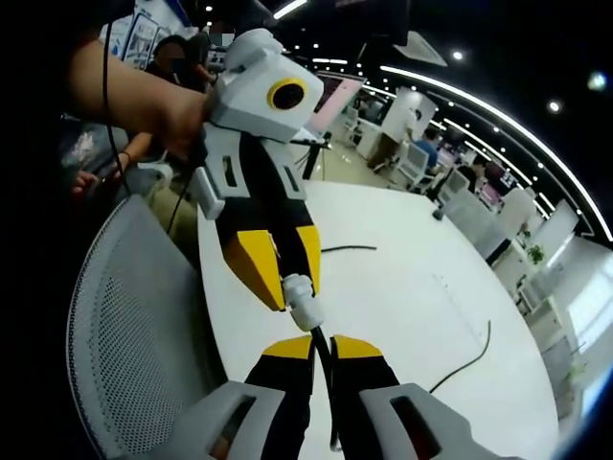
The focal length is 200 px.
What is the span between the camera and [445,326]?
391 millimetres

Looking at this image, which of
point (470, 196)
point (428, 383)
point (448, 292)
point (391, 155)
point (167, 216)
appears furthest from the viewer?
point (391, 155)

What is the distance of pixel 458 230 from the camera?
0.942 meters

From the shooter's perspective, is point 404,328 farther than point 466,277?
No

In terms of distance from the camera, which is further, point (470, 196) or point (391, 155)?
point (391, 155)

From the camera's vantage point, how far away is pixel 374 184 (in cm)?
311.3

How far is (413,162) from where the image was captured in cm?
265.6

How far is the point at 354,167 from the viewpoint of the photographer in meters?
3.378

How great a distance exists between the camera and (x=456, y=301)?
0.476m

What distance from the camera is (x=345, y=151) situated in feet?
12.900

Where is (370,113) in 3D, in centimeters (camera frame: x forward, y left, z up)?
(473.1, -153.6, 346.7)

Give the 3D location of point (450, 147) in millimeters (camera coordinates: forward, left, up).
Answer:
(2996, -2630, 1765)

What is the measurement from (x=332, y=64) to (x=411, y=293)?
6566mm

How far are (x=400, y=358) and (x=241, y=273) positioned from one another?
34.0 centimetres

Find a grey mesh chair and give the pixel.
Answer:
(124,317)

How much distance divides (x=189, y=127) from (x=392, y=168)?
390.5 centimetres

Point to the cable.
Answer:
[325, 357]

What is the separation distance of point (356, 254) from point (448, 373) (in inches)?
14.36

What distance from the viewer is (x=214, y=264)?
1.059 ft
